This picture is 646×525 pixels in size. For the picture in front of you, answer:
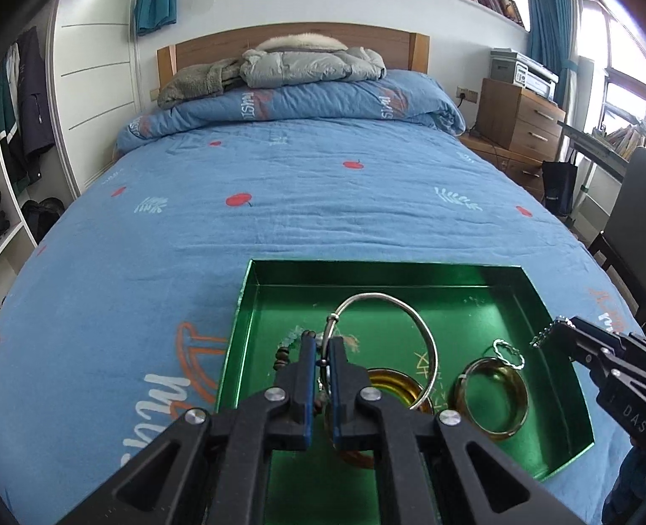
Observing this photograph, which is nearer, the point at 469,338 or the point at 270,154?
the point at 469,338

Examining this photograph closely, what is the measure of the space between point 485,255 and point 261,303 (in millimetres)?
298

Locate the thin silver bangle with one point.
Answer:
(386, 329)

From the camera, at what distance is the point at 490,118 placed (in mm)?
1240

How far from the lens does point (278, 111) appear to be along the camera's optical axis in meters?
0.868

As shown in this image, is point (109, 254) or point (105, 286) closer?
point (105, 286)

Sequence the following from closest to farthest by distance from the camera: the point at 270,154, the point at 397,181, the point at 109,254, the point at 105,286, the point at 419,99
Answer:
the point at 105,286 → the point at 109,254 → the point at 397,181 → the point at 270,154 → the point at 419,99

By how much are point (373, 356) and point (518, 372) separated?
0.136 meters

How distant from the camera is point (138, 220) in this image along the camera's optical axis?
1.182ft

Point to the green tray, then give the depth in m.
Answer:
[411, 270], 0.243 m

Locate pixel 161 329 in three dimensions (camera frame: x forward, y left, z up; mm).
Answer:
(210, 157, -63)

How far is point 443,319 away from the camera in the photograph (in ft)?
0.746

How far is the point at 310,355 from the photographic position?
0.339ft

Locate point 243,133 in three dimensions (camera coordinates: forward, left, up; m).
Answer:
(0.760, 0.264, 0.435)

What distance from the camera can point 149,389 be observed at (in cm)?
16.3

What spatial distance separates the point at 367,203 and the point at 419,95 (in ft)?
2.861

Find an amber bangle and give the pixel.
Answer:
[392, 383]

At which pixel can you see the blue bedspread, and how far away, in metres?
[284,194], 0.407 metres

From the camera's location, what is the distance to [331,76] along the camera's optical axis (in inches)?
32.81

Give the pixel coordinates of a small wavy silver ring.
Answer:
(509, 353)

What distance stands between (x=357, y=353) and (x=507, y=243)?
0.316 m

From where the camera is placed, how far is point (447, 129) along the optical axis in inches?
38.72
